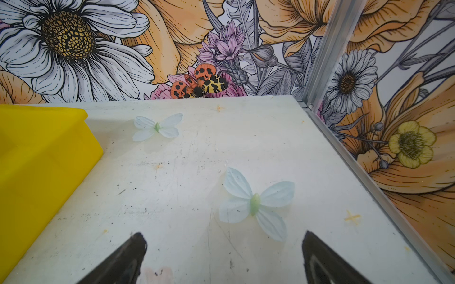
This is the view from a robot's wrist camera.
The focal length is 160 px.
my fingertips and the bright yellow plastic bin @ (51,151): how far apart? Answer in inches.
8.9 inches.

